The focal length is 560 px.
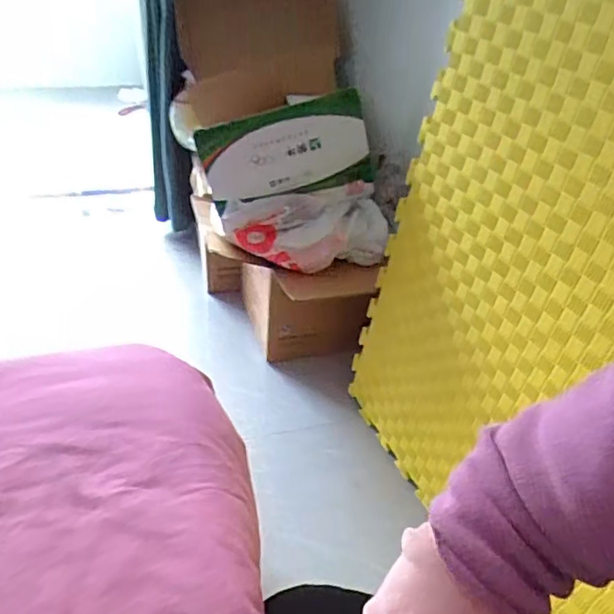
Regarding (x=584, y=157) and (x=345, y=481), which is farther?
(x=345, y=481)

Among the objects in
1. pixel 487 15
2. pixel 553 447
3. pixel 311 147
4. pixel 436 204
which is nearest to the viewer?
pixel 553 447

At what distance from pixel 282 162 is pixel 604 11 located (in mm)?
608

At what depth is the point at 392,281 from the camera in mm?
1093

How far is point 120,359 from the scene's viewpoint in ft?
2.283

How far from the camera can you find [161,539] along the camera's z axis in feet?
1.570

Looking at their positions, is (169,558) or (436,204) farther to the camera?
(436,204)

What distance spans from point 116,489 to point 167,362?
0.208m

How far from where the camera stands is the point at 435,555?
317 millimetres

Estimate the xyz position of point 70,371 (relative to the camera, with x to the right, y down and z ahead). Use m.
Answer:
(-0.283, 0.078, 0.668)

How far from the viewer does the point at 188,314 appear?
154.6 cm

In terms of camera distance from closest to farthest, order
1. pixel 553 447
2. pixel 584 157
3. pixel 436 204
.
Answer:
pixel 553 447
pixel 584 157
pixel 436 204

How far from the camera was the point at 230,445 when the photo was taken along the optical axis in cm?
61.1

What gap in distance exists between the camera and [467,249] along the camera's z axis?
91.6 centimetres

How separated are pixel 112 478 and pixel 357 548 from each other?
2.209 ft

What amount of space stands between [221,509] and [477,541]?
27.8 cm

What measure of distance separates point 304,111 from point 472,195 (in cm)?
35.9

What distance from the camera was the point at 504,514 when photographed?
31.4cm

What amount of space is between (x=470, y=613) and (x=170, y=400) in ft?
1.392

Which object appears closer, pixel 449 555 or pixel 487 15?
pixel 449 555

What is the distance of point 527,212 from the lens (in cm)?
80.5

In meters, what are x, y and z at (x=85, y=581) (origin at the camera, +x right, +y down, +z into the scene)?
(-0.182, 0.225, 0.458)

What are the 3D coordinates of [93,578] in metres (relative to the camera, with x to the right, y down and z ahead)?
(-0.176, 0.224, 0.460)
